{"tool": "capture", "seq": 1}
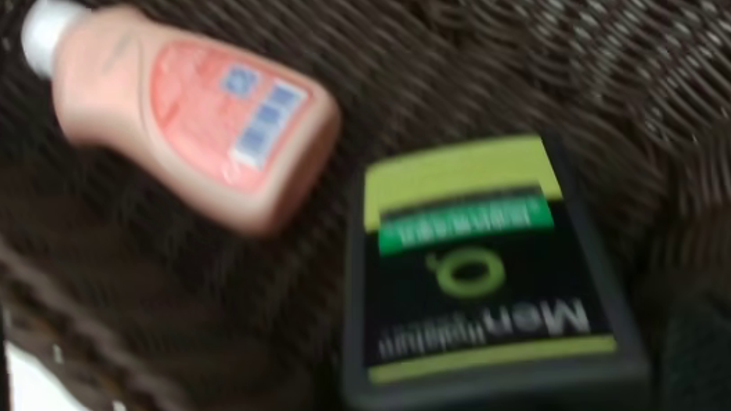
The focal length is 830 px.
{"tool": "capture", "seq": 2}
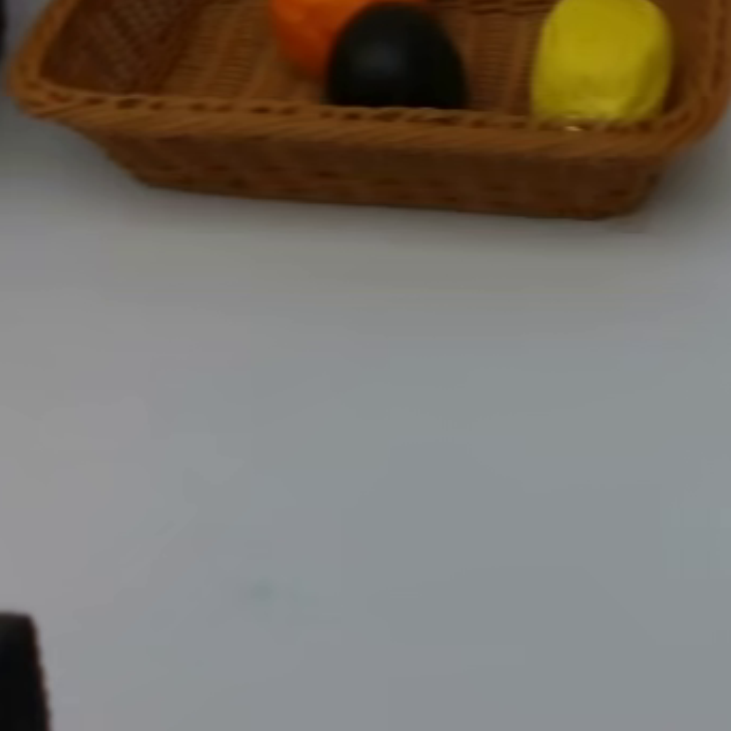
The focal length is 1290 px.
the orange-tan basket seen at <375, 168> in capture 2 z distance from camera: 52.4 cm
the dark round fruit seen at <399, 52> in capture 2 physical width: 5.2 cm
